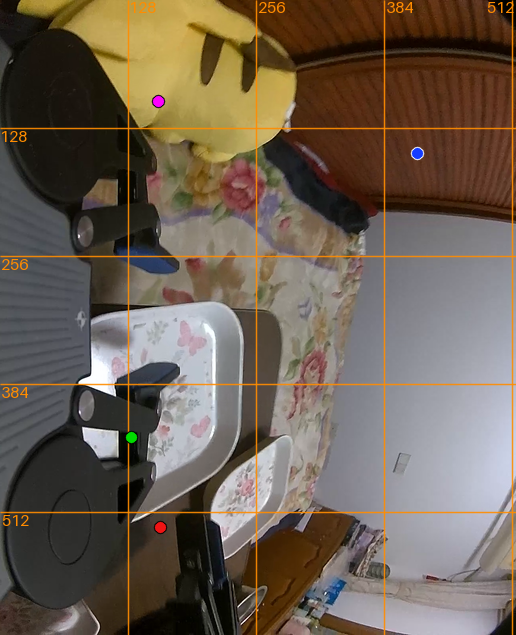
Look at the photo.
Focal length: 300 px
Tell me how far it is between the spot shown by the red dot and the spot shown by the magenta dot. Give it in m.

0.481 m.

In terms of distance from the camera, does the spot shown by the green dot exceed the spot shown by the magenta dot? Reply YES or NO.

NO.

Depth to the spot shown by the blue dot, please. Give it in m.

0.562 m.

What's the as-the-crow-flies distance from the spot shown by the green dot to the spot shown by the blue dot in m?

0.825 m.

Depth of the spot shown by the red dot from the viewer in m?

0.209 m.

